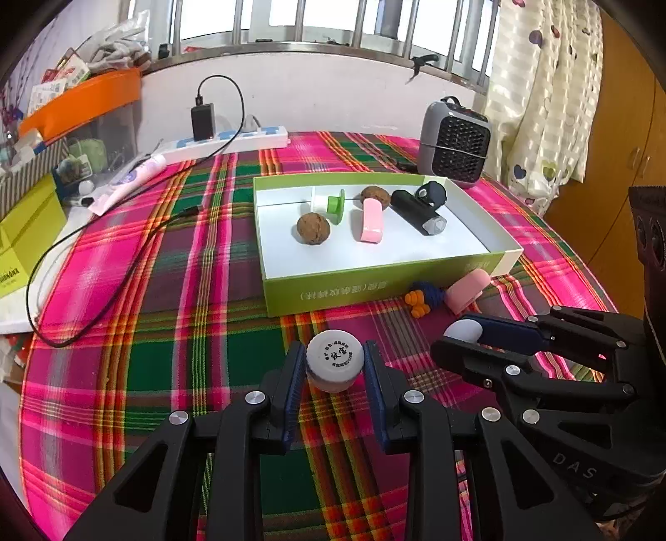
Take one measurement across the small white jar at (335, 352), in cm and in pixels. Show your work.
True size ≈ 2.9 cm
Edge pixels: (335, 329), (335, 392)
Size in pixels = 392 - 329 = 63 px
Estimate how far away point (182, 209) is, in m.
0.25
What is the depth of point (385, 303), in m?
0.18
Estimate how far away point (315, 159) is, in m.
0.37
